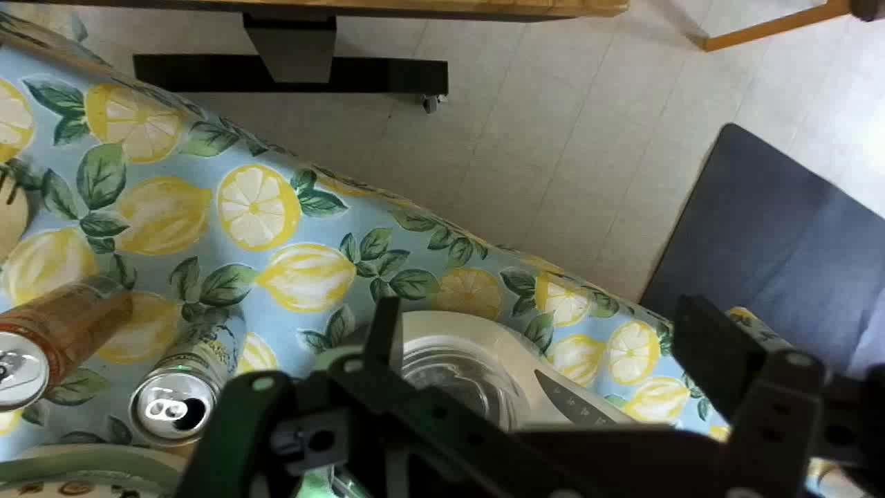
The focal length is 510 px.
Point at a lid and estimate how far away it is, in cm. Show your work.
Position in the image: (23, 358)
Edges: (24, 337), (24, 405)
Span in pixels = 405 - 337 = 68 px
Physical span ≈ 4.5 cm
Depth = focal length × physical span / span in pixels = 510 × 4.5 / 68 = 33.8 cm
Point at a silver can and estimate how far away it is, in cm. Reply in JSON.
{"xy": [173, 400], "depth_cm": 34.0}
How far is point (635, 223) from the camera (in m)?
1.421
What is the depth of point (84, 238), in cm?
44.3
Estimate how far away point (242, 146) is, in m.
0.463
